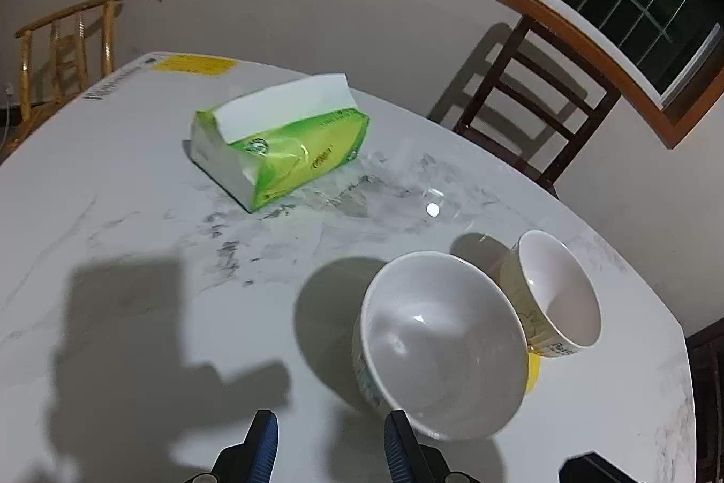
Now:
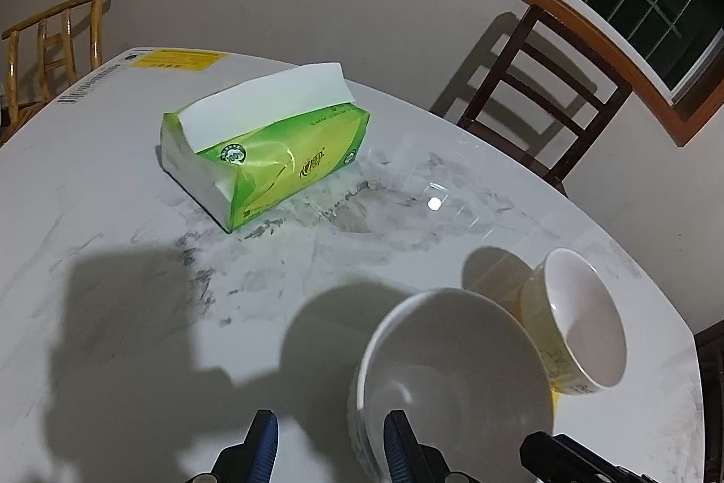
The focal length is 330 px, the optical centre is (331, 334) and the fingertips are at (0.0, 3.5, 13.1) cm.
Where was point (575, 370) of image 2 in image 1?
[550, 329]
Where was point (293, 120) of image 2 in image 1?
[306, 121]
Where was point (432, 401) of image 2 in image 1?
[424, 355]
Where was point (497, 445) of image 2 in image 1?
[482, 407]
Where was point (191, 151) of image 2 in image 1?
[224, 143]
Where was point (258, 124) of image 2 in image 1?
[278, 123]
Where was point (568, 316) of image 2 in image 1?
[547, 292]
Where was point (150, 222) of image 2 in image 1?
[180, 202]
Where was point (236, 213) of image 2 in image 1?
[258, 196]
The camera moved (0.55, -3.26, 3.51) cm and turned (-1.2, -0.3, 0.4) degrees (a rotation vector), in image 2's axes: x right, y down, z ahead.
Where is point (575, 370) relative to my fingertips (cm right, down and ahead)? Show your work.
In image 1: (550, 329)
Lens distortion: too large to triangulate
Depth ≈ 16.8 cm
Right of the camera ≈ 15.6 cm
Down from the camera ≈ 2.2 cm
From the fingertips = (right, down, depth) - fingertips = (15.6, 2.2, 16.8) - (0.0, 3.5, 13.1) = (15.6, -1.3, 3.7) cm
If I closed now, would that point be between the fingertips? no
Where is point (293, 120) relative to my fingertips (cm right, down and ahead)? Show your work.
In image 1: (306, 121)
Lens distortion: too large to triangulate
Depth ≈ 18.2 cm
Right of the camera ≈ -2.5 cm
Down from the camera ≈ -14.0 cm
From the fingertips = (right, down, depth) - fingertips = (-2.5, -14.0, 18.2) - (0.0, 3.5, 13.1) = (-2.5, -17.5, 5.1) cm
If I closed now, would that point be between the fingertips? no
